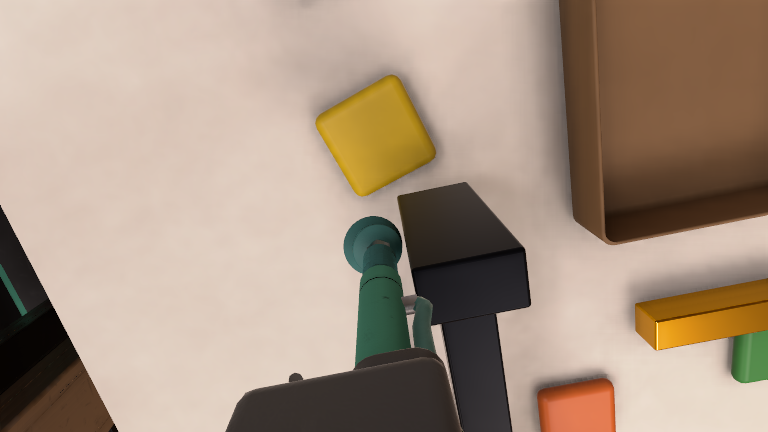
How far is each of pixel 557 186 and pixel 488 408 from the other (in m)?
0.18

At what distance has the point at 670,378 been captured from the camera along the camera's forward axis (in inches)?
15.58

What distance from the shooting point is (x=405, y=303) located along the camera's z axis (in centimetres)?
15.6

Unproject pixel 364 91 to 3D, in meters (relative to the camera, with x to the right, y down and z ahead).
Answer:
(-0.014, -0.087, 0.295)

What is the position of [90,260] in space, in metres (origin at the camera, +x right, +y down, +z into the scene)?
(-0.240, 0.036, 0.344)

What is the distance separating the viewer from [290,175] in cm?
32.6

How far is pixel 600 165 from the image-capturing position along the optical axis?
0.912ft

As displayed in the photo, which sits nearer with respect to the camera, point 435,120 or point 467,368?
point 467,368

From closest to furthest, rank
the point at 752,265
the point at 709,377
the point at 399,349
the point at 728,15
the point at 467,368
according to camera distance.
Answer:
the point at 399,349 → the point at 467,368 → the point at 728,15 → the point at 752,265 → the point at 709,377

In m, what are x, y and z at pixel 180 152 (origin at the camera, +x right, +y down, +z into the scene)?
(-0.154, -0.048, 0.318)

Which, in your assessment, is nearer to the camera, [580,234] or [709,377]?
[580,234]

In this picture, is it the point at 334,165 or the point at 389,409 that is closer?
the point at 389,409

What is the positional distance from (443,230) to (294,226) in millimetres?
161

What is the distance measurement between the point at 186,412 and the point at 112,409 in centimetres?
6.8

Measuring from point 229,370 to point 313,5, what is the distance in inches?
12.32

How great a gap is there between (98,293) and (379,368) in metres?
0.38

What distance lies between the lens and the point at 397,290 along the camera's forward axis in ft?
0.53

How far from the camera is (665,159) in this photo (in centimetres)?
32.6

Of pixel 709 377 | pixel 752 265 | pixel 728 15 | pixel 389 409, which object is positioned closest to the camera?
pixel 389 409

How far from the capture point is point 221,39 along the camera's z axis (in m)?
0.29

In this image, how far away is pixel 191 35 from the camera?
0.29m

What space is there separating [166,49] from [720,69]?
1.304 ft

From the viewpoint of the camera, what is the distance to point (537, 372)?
0.39 m
